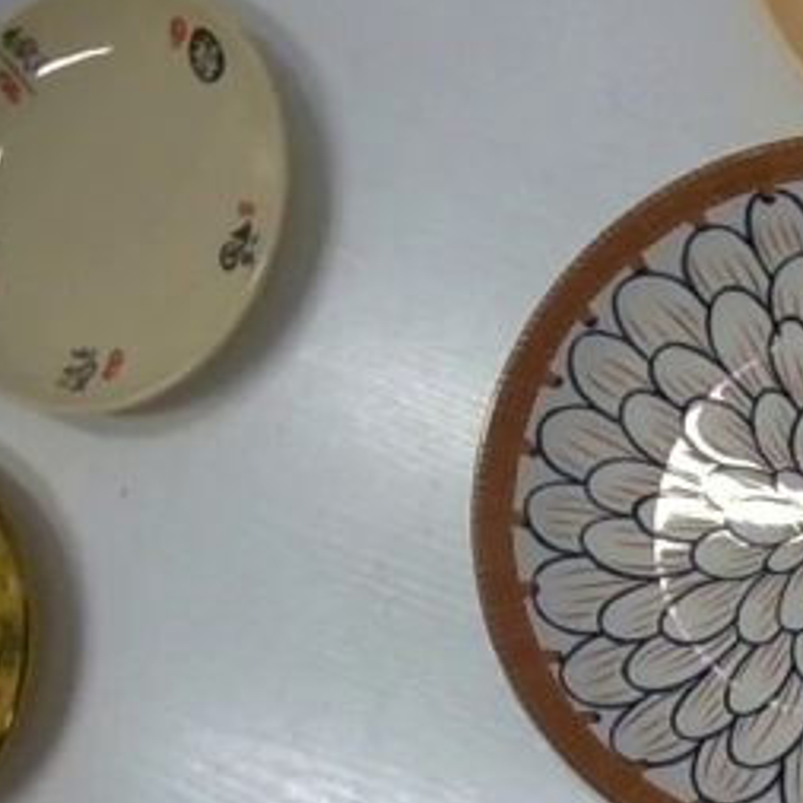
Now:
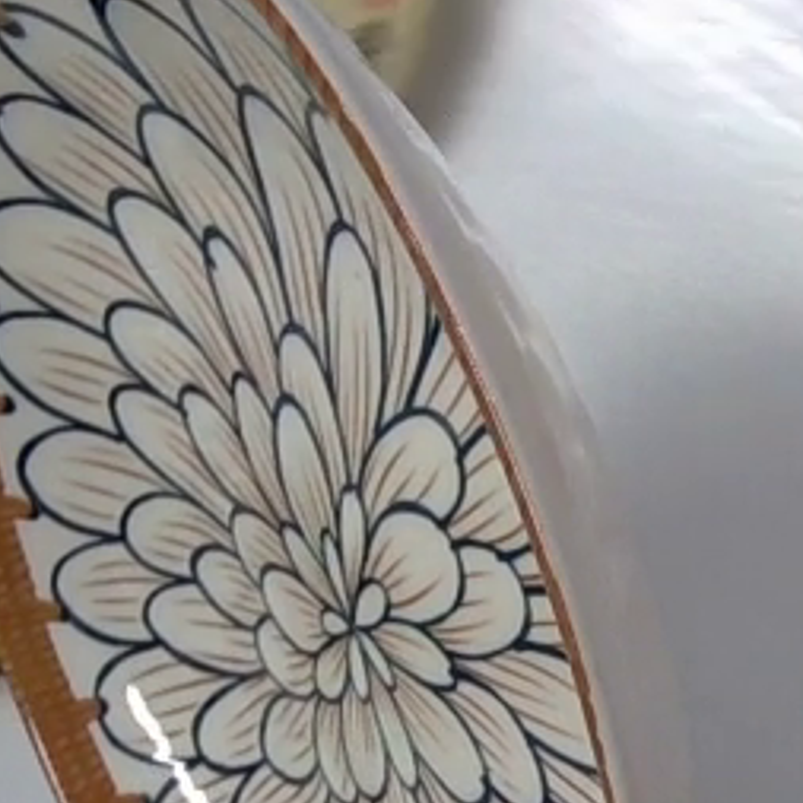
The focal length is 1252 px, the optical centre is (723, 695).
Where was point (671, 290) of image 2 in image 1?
[496, 355]
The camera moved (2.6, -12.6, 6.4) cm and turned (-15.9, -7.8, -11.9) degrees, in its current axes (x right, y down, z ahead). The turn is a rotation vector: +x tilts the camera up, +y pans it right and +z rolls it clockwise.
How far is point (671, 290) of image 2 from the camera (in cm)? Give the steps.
Same point in image 1: (496, 355)
Lens distortion: small
Without the rotation = (496, 355) rotated by (15.9, 7.8, 11.9) degrees = (773, -79)
Parallax in y = -79 - 290 = -369 px
Pixels from centre = -79 - 695 = -774 px
Depth = (focal length * move down - pixels from centre * move ahead) / parallax = (1252 * (-12.6) - (-774) * 6.4) / (-369) = (-15775.2 - (-4953.6)) / (-369) = -10821.6 / (-369) = 29.3 cm
